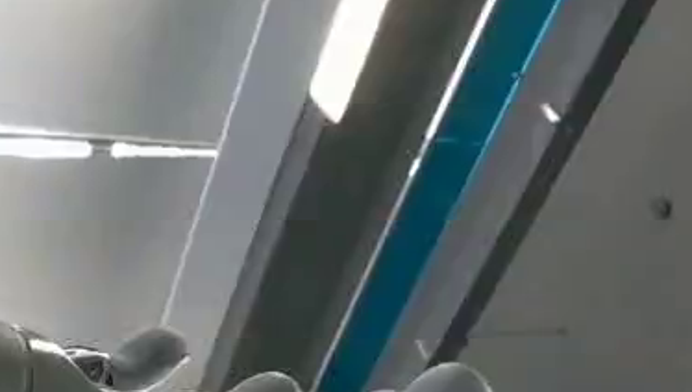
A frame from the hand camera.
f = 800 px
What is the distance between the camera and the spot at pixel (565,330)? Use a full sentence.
Along the camera's viewing axis, the spot at pixel (565,330) is 2.24 meters out.
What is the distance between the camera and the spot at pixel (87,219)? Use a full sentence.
Along the camera's viewing axis, the spot at pixel (87,219) is 2.70 meters out.
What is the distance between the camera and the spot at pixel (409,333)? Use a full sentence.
Along the camera's viewing axis, the spot at pixel (409,333) is 2.47 meters out.
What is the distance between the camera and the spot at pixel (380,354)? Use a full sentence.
Along the camera's viewing axis, the spot at pixel (380,354) is 2.49 meters out.
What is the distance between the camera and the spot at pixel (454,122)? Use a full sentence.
Along the camera's viewing axis, the spot at pixel (454,122) is 2.06 meters out.
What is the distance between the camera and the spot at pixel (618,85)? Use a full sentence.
Along the camera's viewing axis, the spot at pixel (618,85) is 2.10 meters out.
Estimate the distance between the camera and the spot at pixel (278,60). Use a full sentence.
Along the camera's viewing axis, the spot at pixel (278,60) is 2.59 meters out.
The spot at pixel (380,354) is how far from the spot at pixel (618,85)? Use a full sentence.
The segment joining the spot at pixel (618,85) and the spot at pixel (380,354) has a length of 1.04 meters.
